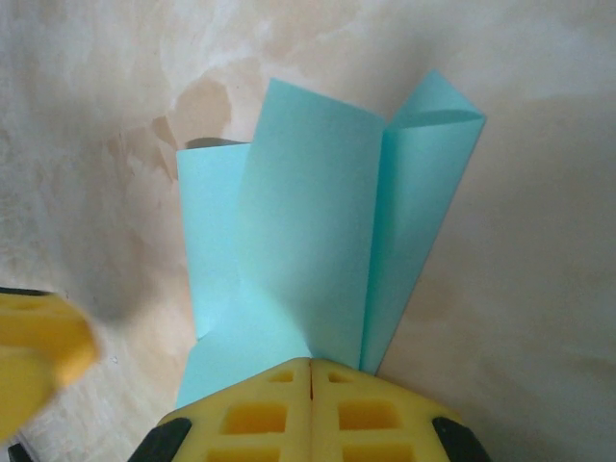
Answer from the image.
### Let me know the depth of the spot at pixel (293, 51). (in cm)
Approx. 8 centimeters.

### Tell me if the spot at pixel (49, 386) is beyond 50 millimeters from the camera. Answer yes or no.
Yes.

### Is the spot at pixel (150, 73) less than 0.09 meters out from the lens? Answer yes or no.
No.

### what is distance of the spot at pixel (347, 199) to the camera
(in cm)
Approx. 8 centimeters.

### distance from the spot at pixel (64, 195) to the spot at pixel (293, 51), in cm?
Approx. 16 centimeters.

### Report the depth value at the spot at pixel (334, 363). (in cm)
Approx. 9 centimeters.

